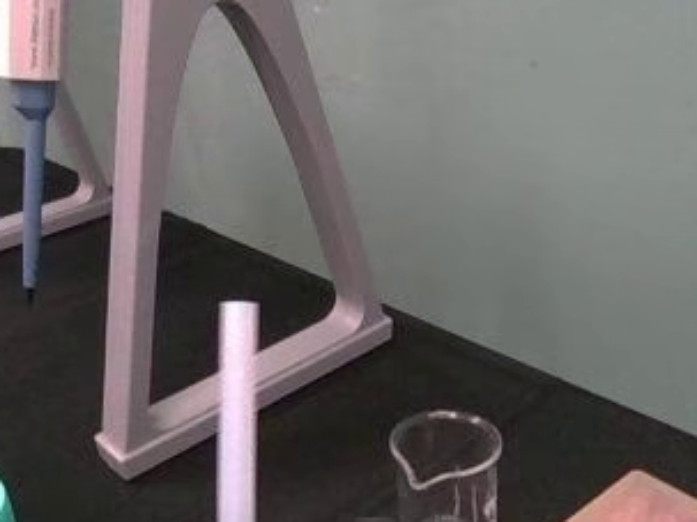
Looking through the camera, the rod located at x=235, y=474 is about 18 cm away.
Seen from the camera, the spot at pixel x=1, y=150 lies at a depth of 81 cm.
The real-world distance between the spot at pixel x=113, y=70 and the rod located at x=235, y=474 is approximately 115 cm.
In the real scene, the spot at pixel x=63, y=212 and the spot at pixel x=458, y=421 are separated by 39 cm, point to point.
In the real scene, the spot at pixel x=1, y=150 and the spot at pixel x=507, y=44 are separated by 46 cm, point to point.
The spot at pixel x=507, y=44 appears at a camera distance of 72 cm.
